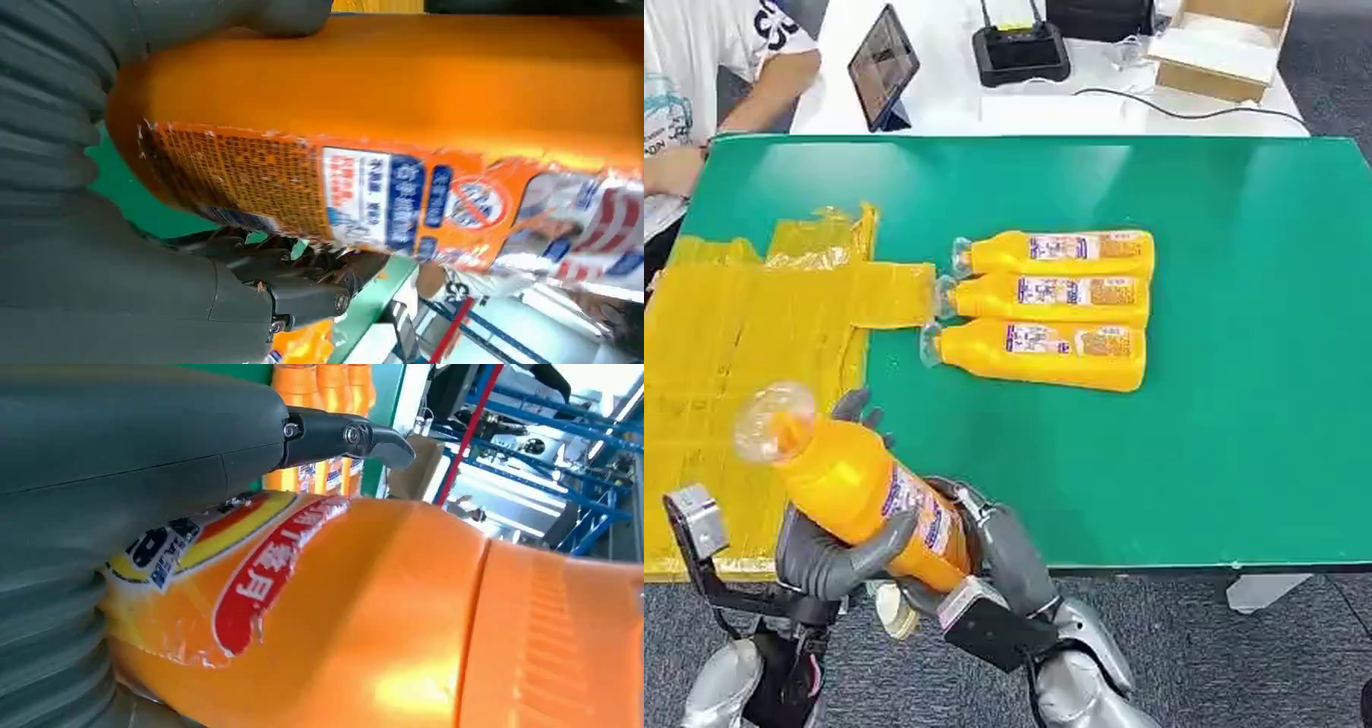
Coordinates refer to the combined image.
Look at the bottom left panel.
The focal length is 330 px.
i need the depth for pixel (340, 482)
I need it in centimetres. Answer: 63.1 centimeters
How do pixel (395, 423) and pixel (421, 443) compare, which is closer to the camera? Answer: pixel (395, 423)
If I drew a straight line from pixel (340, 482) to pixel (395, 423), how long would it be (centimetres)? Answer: 41.6 centimeters
